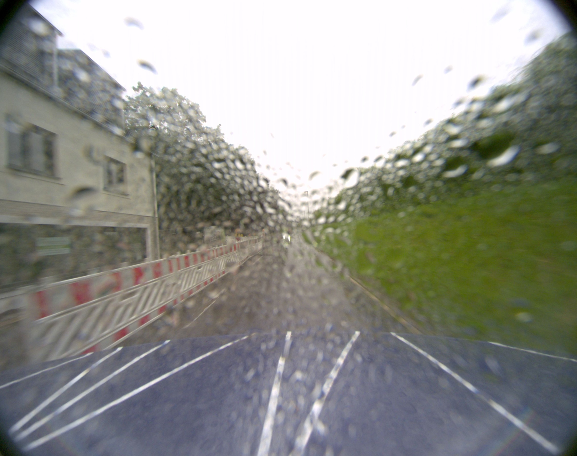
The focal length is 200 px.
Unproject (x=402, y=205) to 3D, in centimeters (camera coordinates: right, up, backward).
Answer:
(579, 128, -1040)

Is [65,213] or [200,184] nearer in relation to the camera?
[65,213]

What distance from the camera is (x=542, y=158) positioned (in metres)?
4.83

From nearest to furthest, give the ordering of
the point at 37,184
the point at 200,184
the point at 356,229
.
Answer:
the point at 37,184
the point at 356,229
the point at 200,184

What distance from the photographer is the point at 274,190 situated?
45413 millimetres

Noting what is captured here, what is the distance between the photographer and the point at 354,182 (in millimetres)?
17070

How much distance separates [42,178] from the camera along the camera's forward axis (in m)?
5.70

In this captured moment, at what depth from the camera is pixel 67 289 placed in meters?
6.03

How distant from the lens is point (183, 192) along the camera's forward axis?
1648 cm

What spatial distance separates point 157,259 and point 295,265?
692cm

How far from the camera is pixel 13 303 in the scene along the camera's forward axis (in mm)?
4836

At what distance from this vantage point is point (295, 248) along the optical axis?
1717 cm

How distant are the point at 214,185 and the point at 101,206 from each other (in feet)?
31.4

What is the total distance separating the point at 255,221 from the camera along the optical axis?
1233 inches

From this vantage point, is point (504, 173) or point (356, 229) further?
point (356, 229)

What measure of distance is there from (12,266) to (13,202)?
667 centimetres

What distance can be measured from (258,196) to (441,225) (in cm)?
2283

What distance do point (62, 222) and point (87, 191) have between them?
4.49ft

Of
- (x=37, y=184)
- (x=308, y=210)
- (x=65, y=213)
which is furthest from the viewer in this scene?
(x=308, y=210)

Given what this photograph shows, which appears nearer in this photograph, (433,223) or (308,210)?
(433,223)

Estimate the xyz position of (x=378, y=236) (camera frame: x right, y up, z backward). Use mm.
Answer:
(3616, -252, -8220)

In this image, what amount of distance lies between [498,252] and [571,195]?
184cm

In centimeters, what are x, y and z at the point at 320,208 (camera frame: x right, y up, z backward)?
(663, 469, -4340)
